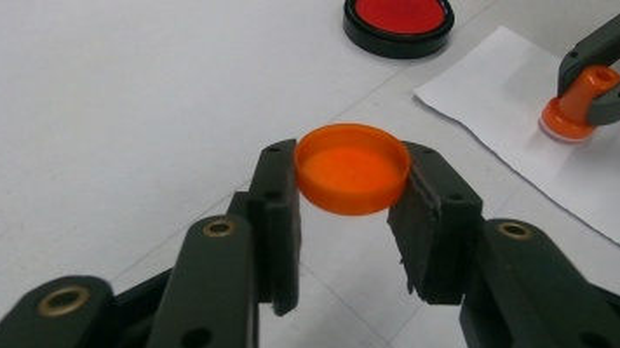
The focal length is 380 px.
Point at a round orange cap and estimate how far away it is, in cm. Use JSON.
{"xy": [352, 162], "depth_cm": 10.3}
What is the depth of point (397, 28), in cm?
22.4
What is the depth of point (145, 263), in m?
0.15
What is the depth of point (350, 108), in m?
0.20
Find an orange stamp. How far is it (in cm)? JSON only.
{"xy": [579, 105], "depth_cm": 18.0}
